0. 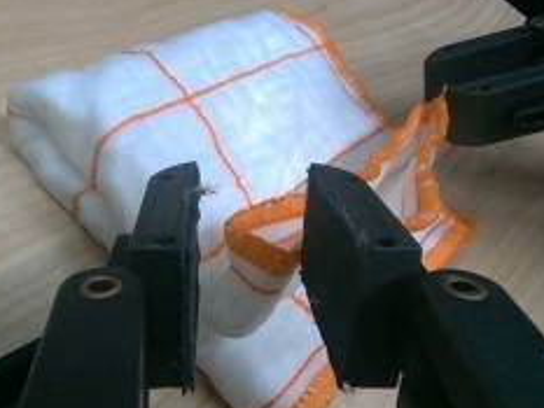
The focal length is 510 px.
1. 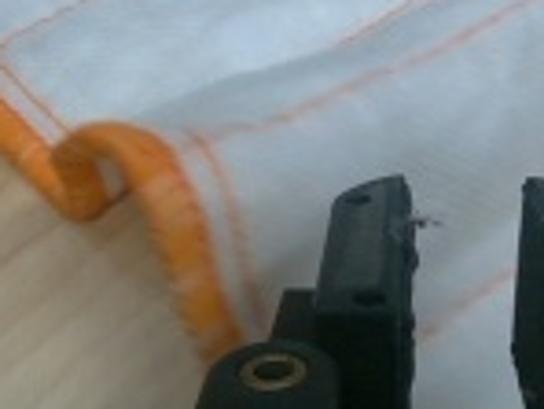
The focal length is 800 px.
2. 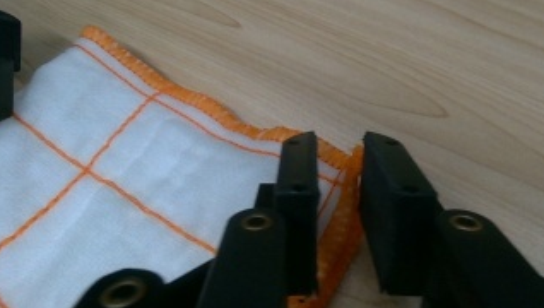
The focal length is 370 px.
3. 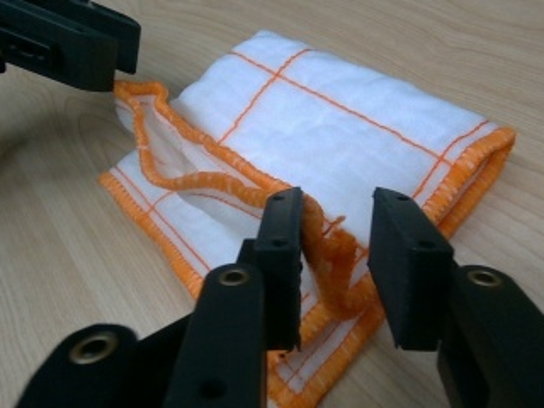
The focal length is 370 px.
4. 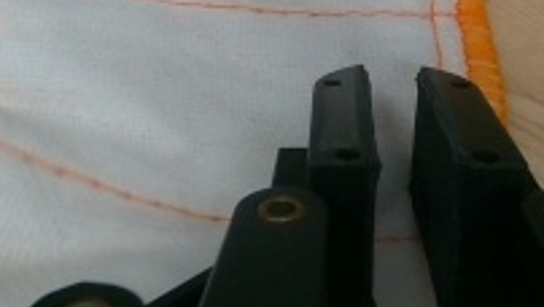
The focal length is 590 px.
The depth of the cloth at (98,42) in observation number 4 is 12.3 centimeters.
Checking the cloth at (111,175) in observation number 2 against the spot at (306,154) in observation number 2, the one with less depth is the spot at (306,154) in observation number 2.
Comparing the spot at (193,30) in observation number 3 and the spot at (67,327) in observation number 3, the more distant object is the spot at (193,30) in observation number 3.
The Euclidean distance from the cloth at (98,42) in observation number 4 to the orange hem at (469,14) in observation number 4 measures 8.0 centimeters.
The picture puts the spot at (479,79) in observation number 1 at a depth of 14.5 centimeters.
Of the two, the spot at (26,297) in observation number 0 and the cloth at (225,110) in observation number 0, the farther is the cloth at (225,110) in observation number 0.
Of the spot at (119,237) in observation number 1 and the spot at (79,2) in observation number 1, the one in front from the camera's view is the spot at (119,237) in observation number 1.
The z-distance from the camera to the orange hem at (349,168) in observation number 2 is 10.7 centimeters.
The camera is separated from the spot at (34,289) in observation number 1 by 14.9 centimeters.
